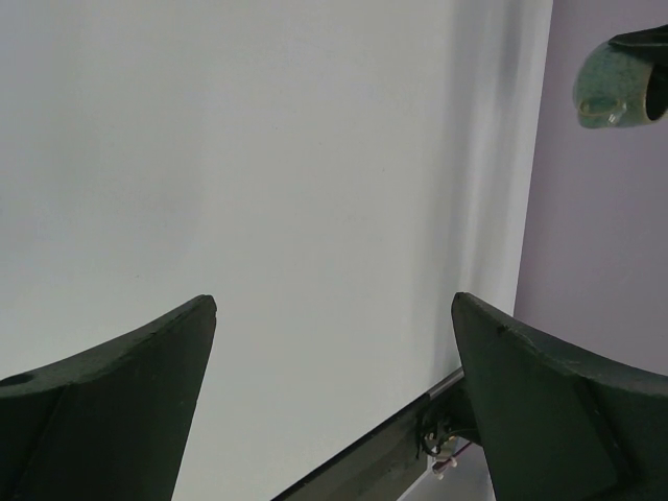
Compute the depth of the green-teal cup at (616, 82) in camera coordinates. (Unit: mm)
468 mm
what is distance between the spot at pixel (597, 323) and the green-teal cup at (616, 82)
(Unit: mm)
446 mm
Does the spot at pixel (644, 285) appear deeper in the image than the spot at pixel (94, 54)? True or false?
true
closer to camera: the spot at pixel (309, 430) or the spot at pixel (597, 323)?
the spot at pixel (309, 430)
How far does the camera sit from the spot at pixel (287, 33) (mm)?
282 mm
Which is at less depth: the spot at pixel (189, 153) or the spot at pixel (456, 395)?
the spot at pixel (189, 153)
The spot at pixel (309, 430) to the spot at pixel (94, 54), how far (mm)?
322 mm
